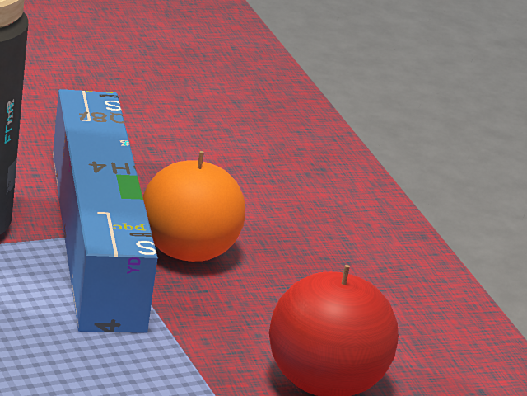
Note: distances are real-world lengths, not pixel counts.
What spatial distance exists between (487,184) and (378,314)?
232.8 centimetres

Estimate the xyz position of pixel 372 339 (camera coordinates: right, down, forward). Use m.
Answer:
(0.054, 0.069, 0.760)

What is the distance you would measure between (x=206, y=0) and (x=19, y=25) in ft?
1.516

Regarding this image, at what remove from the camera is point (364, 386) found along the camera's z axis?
30.36 inches

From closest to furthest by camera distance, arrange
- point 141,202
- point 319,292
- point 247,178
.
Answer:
point 319,292
point 141,202
point 247,178

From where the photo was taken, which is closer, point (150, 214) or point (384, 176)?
point (150, 214)

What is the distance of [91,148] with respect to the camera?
892mm

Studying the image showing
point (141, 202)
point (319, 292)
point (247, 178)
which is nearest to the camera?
point (319, 292)

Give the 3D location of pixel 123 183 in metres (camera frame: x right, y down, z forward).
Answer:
(-0.078, -0.008, 0.860)

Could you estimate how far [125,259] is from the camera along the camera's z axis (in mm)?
792

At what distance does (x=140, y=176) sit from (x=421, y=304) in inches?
8.03

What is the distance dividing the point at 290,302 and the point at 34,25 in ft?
1.569

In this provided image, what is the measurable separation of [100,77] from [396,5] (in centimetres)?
287.3

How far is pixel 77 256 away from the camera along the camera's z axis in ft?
2.699

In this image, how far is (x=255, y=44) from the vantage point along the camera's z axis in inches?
47.35

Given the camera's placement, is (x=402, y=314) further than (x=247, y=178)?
No

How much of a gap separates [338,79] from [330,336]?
2.691 m

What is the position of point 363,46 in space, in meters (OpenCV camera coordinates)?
(0.235, -0.354, 3.623)

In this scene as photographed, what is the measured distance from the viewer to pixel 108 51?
114.7 cm

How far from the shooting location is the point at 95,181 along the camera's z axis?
33.74 inches

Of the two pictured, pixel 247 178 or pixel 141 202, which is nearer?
pixel 141 202

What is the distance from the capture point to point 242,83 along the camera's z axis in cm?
113.2

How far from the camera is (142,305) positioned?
0.807 m
